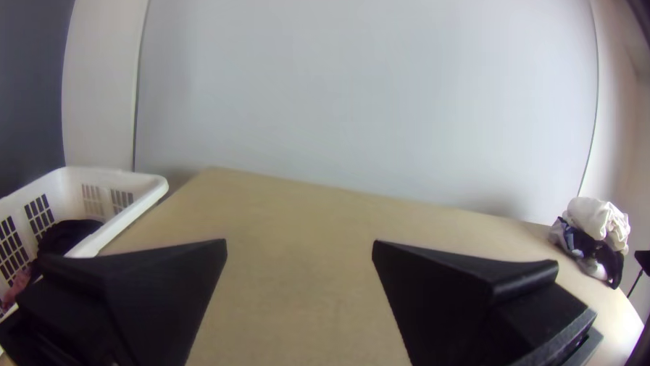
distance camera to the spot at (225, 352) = 0.164 meters
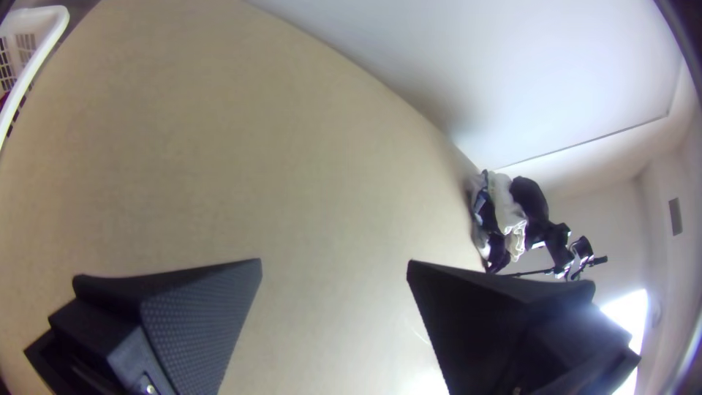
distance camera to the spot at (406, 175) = 0.496 meters
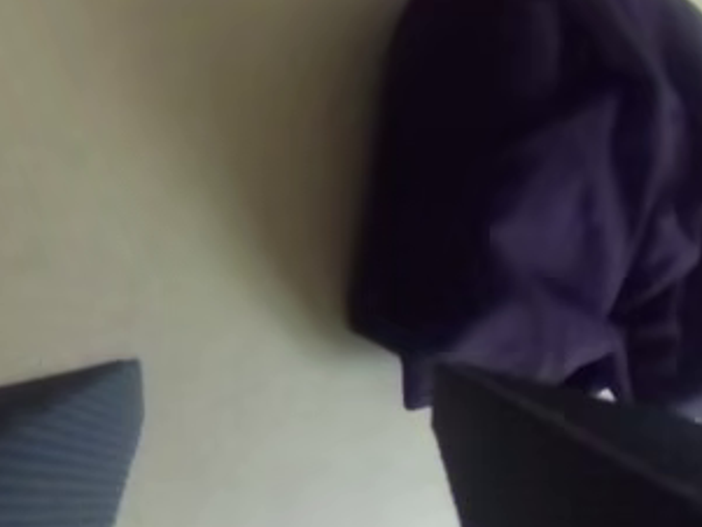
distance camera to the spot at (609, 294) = 0.338 meters
